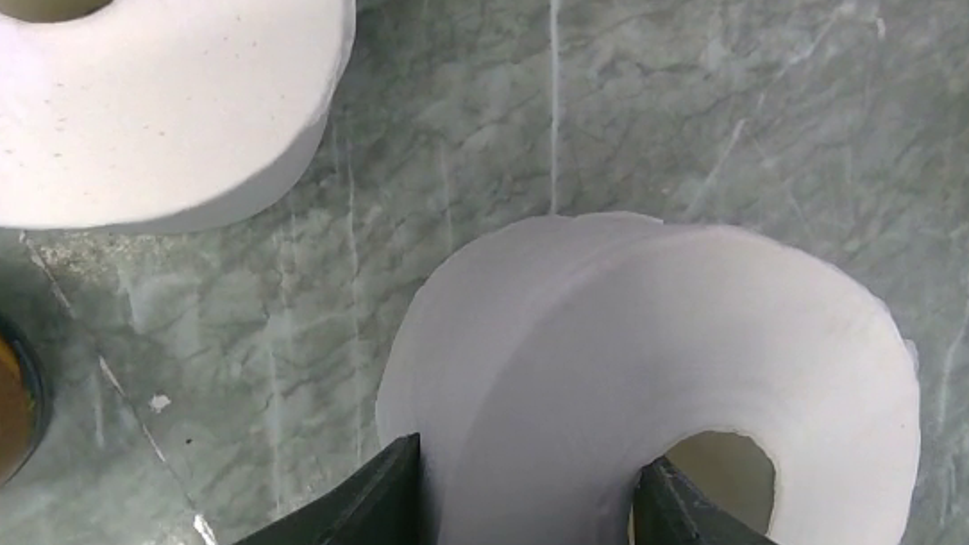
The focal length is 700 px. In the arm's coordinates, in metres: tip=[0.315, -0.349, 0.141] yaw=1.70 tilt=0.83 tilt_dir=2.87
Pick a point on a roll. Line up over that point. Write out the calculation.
Roll: pixel (569, 352)
Going straight down, the gripper lands at: (532, 459)
Gap right in the picture ~ -0.004 m
Gap up in the picture ~ 0.026 m
Picture right, in the arm's axes = (cos(yaw), sin(yaw)) = (cos(1.70), sin(1.70)) = (-0.129, 0.992)
Picture up, in the arm's axes = (-sin(yaw), cos(yaw)) = (-0.992, -0.129)
Move = gap right * picture right + gap up * picture up = -0.004 * (-0.129, 0.992) + 0.026 * (-0.992, -0.129) = (-0.025, -0.007) m
Goal = tip + move = (0.315, -0.349) + (-0.025, -0.007) = (0.290, -0.356) m
Length of the move = sqrt((-0.025)**2 + (-0.007)**2) = 0.026 m
Already lined up (within 0.02 m)? 0.026 >= 0.02, so no
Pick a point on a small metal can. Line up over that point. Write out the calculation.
Small metal can: pixel (20, 399)
Going straight down, the gripper lands at: (532, 459)
Gap right in the picture ~ -0.117 m
Gap up in the picture ~ 0.003 m
Picture right, in the arm's axes = (cos(yaw), sin(yaw)) = (cos(1.70), sin(1.70)) = (-0.129, 0.992)
Picture up, in the arm's axes = (-sin(yaw), cos(yaw)) = (-0.992, -0.129)
Move = gap right * picture right + gap up * picture up = -0.117 * (-0.129, 0.992) + 0.003 * (-0.992, -0.129) = (0.012, -0.116) m
Goal = tip + move = (0.315, -0.349) + (0.012, -0.116) = (0.327, -0.465) m
Length of the move = sqrt(0.012**2 + (-0.116)**2) = 0.117 m
Already lined up (within 0.02 m)? 0.117 >= 0.02, so no
